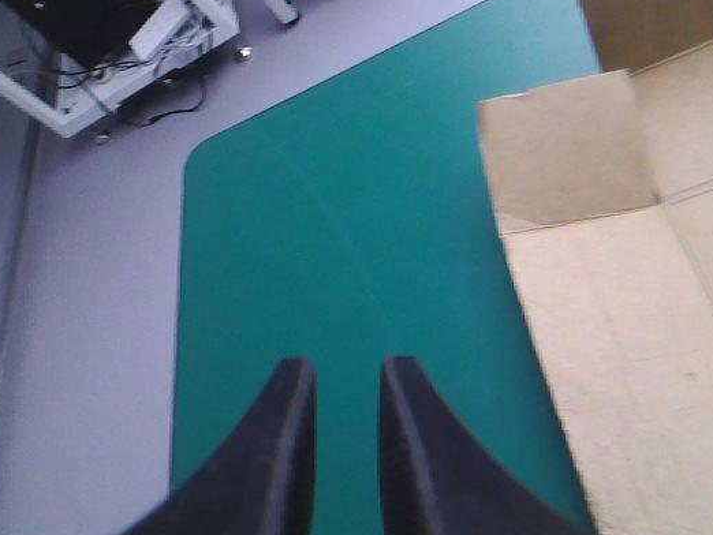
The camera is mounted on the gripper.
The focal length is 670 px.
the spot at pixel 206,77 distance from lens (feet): 8
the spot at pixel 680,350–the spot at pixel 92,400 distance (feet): 6
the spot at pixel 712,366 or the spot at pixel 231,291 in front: spot at pixel 712,366
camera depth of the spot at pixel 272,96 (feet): 7
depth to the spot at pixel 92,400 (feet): 6
